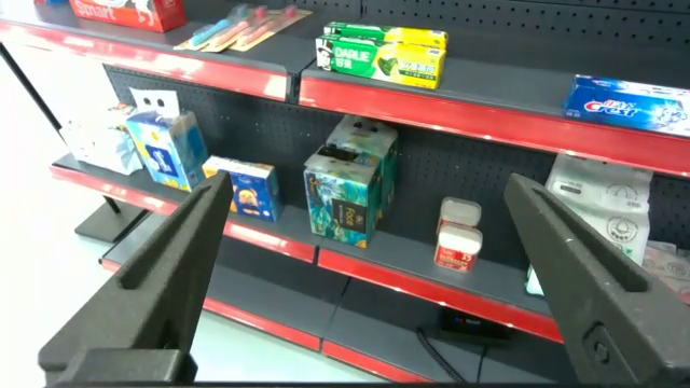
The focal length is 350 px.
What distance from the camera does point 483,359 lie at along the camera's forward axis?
917 mm

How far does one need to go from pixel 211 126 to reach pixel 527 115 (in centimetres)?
83.5

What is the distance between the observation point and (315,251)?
2.485ft

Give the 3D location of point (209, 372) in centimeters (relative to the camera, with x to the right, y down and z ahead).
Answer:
(-37.2, 46.9, 95.1)

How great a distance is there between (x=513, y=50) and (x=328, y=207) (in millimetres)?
424

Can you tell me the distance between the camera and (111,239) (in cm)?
128.1

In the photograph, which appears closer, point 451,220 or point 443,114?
point 443,114

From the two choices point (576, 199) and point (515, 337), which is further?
point (515, 337)

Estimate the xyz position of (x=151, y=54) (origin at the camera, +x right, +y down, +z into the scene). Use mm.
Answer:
(-318, -236, 570)

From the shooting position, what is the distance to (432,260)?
0.739m

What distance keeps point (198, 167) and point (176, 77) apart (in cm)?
32.0

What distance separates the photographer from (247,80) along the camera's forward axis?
0.532 meters

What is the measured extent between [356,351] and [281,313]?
0.760 feet

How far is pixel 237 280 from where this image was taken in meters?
1.065

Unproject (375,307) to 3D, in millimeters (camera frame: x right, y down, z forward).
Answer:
(84, 314, 1022)

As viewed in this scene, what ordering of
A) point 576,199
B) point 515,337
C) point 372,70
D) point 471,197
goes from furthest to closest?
point 515,337 > point 471,197 > point 576,199 > point 372,70

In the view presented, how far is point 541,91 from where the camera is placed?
467 mm

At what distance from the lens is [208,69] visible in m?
0.548

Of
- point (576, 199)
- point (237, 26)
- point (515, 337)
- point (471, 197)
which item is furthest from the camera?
point (515, 337)

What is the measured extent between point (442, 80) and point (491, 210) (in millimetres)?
427

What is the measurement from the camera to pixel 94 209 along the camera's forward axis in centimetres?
140.8

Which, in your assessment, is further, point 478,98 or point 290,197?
point 290,197

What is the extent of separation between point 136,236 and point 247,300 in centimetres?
47.3
